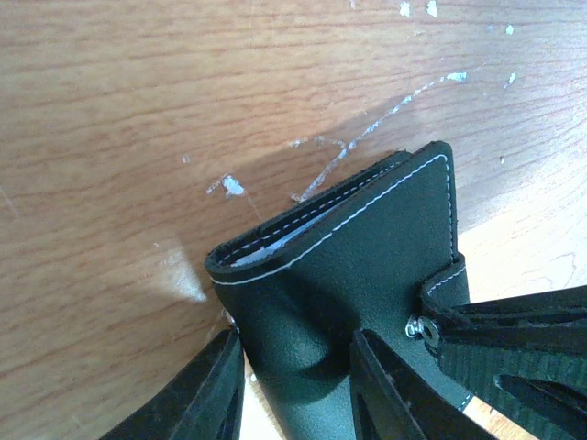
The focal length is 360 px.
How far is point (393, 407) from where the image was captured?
2.38 inches

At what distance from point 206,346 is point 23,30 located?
0.070 metres

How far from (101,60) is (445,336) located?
106 millimetres

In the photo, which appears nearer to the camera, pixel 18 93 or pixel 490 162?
pixel 18 93

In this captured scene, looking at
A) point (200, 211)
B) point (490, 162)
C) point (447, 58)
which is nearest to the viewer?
point (200, 211)

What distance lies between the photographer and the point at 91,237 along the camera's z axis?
7.4 centimetres

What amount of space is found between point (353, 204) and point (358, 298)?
0.025 meters

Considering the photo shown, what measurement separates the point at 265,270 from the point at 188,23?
54 mm

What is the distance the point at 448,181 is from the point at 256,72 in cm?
6.1

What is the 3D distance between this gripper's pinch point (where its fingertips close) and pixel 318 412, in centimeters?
1.7

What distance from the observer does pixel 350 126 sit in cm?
10.3

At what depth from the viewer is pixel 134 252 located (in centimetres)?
7.9

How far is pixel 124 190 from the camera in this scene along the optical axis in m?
0.075

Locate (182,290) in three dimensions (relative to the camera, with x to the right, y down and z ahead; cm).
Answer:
(-2.6, 1.7, 8.6)

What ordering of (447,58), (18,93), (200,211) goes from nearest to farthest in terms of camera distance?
(18,93)
(200,211)
(447,58)

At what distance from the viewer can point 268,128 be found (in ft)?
0.294

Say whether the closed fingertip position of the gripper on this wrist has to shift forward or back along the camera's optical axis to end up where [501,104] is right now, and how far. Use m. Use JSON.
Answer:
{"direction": "forward", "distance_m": 0.045}

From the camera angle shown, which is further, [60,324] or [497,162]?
[497,162]

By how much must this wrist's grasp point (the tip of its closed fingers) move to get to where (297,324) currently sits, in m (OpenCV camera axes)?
(0.000, -0.012, -0.014)

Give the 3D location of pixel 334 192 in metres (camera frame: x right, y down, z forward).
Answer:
(0.012, -0.008, 0.096)

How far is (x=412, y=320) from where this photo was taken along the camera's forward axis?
0.108 m

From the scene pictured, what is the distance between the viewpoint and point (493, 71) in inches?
5.26

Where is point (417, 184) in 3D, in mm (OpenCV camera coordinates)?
(33, -10, 94)

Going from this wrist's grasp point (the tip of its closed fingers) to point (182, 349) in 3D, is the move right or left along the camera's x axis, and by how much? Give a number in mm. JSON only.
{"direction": "left", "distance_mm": 29}

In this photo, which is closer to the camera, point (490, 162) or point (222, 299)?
point (222, 299)

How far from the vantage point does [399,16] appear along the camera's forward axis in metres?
0.104
